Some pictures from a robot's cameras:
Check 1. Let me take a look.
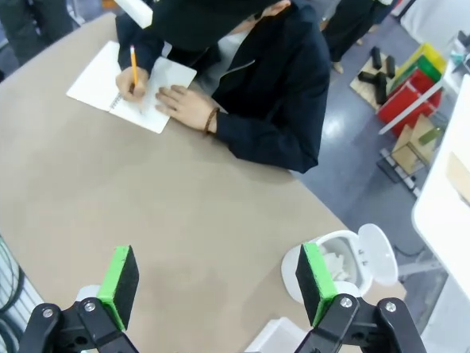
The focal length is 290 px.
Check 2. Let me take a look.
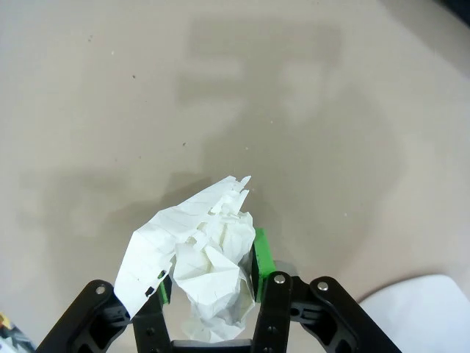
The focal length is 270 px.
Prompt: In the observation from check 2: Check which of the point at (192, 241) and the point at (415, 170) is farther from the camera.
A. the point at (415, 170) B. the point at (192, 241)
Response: A

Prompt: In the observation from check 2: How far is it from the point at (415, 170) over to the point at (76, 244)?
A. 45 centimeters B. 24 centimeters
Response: B

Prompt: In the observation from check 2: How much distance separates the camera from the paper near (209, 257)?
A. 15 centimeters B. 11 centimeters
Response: B

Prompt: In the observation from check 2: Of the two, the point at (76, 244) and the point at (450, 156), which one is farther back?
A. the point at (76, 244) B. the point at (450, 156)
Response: A

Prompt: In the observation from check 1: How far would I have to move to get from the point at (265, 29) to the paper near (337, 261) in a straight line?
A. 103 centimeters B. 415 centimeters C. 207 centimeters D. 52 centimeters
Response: D

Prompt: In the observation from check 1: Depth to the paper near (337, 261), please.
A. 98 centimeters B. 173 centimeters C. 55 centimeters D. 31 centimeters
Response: C

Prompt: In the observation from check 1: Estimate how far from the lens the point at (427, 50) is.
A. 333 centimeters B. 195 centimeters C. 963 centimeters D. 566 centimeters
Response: B

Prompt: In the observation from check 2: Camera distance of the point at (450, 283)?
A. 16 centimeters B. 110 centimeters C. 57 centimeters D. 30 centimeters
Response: A

